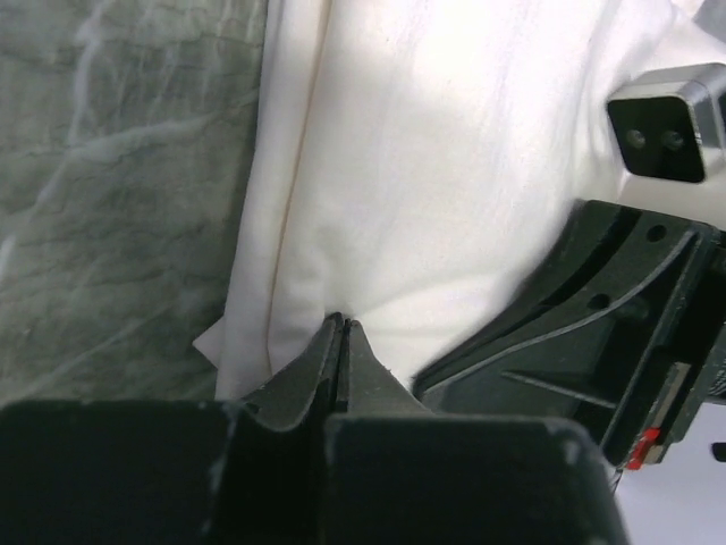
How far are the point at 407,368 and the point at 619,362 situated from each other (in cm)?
8.2

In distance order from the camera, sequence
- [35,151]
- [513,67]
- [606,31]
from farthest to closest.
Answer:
[606,31], [513,67], [35,151]

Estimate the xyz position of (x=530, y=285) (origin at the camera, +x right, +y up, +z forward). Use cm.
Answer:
(7.4, -0.4, 19.3)

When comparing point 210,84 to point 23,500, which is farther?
point 210,84

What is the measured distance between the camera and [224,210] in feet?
0.387

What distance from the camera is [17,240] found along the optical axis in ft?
0.297

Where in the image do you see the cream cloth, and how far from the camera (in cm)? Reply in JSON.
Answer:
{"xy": [454, 170], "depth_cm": 15.1}

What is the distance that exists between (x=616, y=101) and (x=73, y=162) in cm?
20.1

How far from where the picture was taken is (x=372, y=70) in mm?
121

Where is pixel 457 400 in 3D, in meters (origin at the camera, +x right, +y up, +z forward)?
(0.038, -0.049, 0.176)

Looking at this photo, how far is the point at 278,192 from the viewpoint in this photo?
0.390 ft

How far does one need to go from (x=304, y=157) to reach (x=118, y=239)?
0.166ft

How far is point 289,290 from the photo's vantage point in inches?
5.02

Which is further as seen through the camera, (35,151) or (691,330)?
(691,330)

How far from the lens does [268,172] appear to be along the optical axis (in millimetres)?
116

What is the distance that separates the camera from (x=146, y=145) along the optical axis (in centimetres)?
10.0

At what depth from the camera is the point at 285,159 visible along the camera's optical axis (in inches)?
4.61

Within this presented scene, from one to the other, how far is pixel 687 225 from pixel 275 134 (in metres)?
0.145
